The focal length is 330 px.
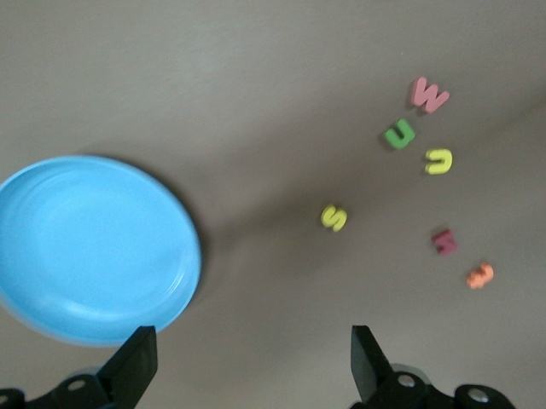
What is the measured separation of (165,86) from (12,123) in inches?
5.50

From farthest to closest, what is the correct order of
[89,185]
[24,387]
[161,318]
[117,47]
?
[24,387] → [161,318] → [89,185] → [117,47]

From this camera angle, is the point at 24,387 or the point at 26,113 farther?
the point at 24,387

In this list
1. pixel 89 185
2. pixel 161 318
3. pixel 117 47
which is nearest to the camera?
pixel 117 47

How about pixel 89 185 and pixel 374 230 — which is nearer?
pixel 89 185

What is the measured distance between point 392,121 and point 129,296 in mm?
323

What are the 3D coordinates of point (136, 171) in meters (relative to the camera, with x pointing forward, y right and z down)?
(0.288, -0.122, -0.032)

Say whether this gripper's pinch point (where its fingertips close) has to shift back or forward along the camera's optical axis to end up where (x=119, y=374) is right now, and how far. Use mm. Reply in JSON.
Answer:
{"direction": "back", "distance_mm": 49}

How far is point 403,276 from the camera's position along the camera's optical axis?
1.232ft

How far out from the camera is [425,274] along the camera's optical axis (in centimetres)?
37.7

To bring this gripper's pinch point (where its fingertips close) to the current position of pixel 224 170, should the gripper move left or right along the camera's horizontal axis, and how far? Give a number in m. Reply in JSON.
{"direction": "left", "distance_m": 0.039}

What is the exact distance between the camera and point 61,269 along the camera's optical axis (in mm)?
332

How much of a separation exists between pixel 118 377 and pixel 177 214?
20.5 centimetres

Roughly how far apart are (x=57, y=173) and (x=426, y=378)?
48.4 cm

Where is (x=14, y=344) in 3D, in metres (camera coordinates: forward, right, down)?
(0.359, -0.286, 0.149)

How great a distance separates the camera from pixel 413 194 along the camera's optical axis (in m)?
0.346

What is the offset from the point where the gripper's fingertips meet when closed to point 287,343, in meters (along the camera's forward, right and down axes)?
(0.225, 0.024, 0.098)

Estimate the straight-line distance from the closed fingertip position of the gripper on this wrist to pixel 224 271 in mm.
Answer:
194

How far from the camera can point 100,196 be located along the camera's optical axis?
0.313m

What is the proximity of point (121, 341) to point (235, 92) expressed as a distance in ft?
0.913

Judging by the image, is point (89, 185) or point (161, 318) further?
point (161, 318)

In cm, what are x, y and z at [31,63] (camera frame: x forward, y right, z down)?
(27.9, -20.7, -12.3)

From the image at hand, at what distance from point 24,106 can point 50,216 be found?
0.333ft

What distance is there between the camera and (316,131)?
317 mm

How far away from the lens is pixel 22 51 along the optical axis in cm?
27.6

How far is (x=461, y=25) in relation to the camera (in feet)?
0.982

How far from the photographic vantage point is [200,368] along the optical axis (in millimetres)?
389
